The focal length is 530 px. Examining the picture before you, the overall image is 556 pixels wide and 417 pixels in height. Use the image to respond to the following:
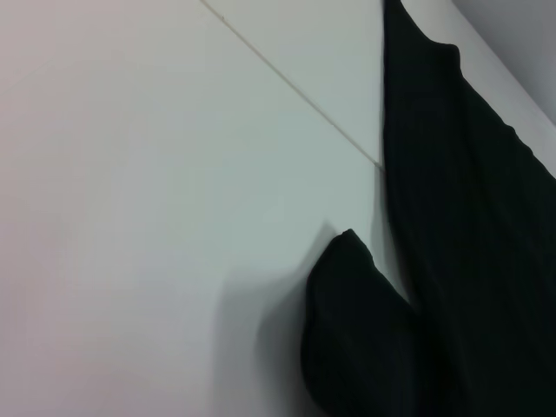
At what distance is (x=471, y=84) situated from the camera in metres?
0.651

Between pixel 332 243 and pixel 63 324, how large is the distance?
154 millimetres

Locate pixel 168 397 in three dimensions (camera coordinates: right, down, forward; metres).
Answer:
(-0.034, 0.061, 0.174)

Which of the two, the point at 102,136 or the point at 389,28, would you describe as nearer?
the point at 102,136

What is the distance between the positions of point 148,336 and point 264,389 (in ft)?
0.174

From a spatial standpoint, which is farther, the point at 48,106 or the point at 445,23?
the point at 445,23

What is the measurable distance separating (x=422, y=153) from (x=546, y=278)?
17.4cm

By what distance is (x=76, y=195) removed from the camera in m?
0.186

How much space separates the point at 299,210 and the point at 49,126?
13.1 cm

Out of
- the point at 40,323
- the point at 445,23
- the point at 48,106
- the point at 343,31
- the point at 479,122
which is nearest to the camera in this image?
the point at 40,323

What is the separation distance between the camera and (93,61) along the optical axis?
22.4cm

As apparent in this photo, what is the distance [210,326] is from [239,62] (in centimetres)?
16.9

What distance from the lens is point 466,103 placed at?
57.0 cm

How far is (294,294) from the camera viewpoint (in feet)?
0.799

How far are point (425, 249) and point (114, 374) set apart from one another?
240mm

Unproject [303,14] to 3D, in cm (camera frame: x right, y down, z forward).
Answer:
(2.4, -15.0, 40.4)

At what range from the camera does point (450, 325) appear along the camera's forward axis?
31.0 cm

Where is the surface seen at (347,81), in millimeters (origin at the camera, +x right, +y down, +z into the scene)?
(58, -99, 402)

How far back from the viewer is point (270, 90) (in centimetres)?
31.6

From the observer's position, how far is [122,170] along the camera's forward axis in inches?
8.12

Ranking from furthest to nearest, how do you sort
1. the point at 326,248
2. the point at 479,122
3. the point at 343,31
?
1. the point at 479,122
2. the point at 343,31
3. the point at 326,248

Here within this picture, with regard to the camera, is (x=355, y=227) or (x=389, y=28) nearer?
(x=355, y=227)

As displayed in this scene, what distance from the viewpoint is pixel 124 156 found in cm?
21.1
